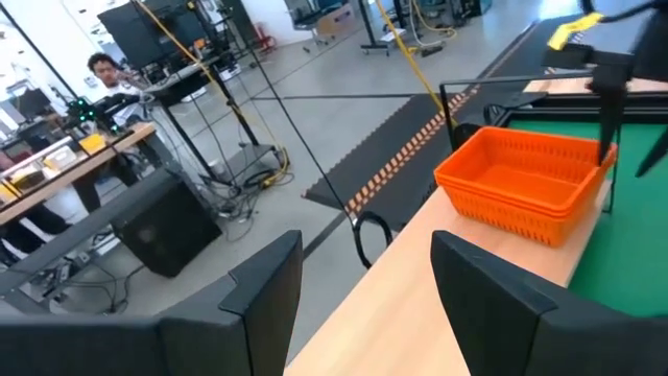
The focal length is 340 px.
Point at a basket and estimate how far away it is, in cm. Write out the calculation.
Location: (520, 179)
Edge pixels: (503, 228), (536, 133)
Size in pixels = sqrt((536 - 503)^2 + (228 - 133)^2) = 101 px
Real size: about 12.6 cm
Distance = focal length * real size / size in pixels = 340 * 12.6 / 101 = 42.4 cm
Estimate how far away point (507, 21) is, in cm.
368.2
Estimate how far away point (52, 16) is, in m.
3.969
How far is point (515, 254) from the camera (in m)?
0.367
